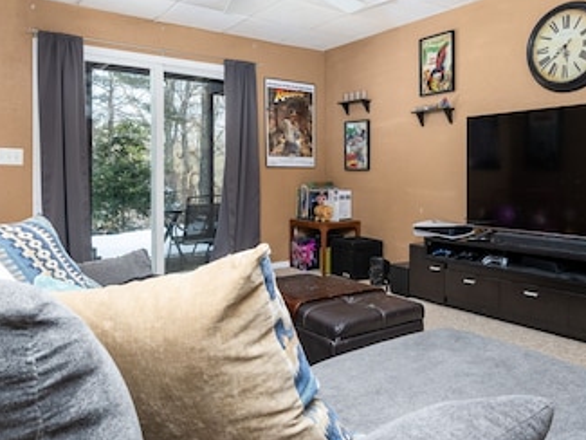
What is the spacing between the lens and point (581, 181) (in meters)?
3.27

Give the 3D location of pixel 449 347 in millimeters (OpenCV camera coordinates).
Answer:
(552, 444, 1793)

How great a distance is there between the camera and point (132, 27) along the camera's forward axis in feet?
16.4

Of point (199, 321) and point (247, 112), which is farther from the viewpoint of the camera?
point (247, 112)

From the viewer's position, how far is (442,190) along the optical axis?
184 inches

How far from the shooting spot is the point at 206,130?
550 centimetres

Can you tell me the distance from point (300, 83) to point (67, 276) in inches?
171

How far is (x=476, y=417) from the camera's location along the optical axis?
0.90m

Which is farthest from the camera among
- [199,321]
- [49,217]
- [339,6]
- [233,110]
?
[233,110]

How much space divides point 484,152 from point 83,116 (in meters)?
3.35

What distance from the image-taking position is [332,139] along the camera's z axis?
19.7 feet

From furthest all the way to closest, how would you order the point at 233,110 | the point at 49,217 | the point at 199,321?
the point at 233,110 > the point at 49,217 > the point at 199,321

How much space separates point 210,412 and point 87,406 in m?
0.27

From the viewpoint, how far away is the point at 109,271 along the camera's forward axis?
2.77m

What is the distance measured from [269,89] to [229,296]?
516cm

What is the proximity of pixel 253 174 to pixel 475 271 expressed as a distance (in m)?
2.58

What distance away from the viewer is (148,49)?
16.7 feet

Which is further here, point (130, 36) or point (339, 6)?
point (130, 36)

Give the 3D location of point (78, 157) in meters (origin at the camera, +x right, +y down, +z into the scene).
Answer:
(-1.75, -0.52, 4.71)

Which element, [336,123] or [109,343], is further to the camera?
[336,123]

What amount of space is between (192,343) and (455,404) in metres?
0.50

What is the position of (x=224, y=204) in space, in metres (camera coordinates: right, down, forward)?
(-0.65, -0.16, 5.42)

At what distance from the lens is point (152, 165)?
206 inches
